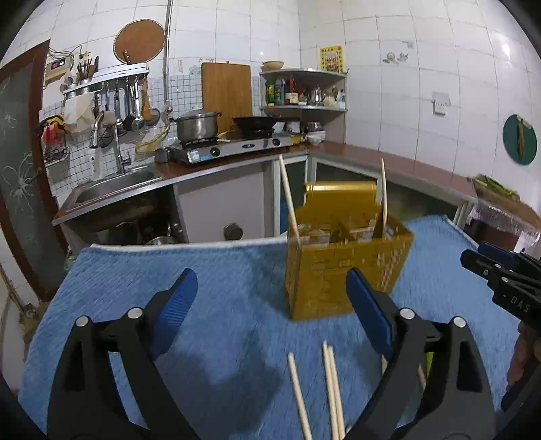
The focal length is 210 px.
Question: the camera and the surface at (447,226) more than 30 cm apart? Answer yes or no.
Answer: yes

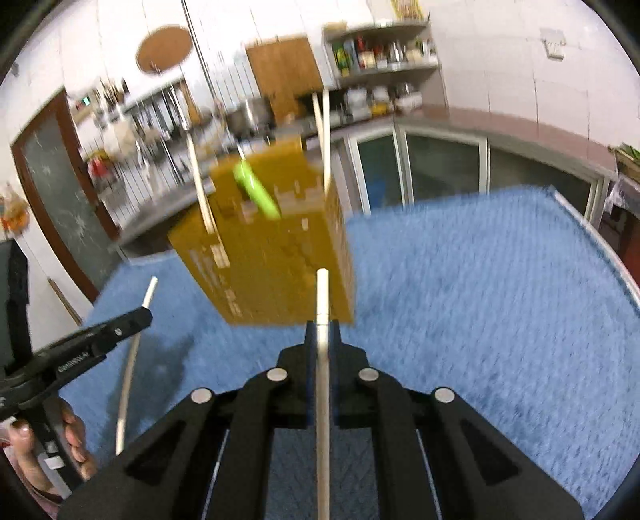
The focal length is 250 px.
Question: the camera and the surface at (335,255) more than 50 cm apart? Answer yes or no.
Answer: no

